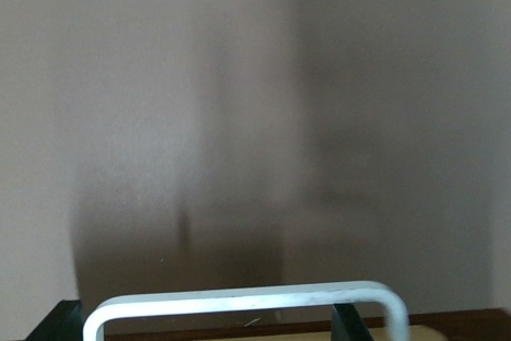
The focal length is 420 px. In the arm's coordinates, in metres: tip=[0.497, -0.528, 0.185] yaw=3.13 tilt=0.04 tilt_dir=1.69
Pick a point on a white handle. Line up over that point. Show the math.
White handle: at (195, 302)
Where the gripper would land: (221, 199)
Offset right in the image ≈ -0.011 m
Offset up in the image ≈ -0.022 m
Image right, in the arm's axes = (cos(yaw), sin(yaw)) = (cos(3.13), sin(3.13)) = (-1.000, 0.012)
Image up, in the arm's axes = (-sin(yaw), cos(yaw)) = (-0.012, -1.000)
Move = offset right · image right + offset up · image up = -0.011 · (-1.000, 0.012) + (-0.022) · (-0.012, -1.000) = (0.011, 0.022) m
Goal = tip + move = (0.497, -0.528) + (0.011, 0.022) = (0.508, -0.506) m
Distance to move = √(0.011² + 0.022²) = 0.025 m
Already lined up (within 0.02 m)? 0.025 ≥ 0.02, so no
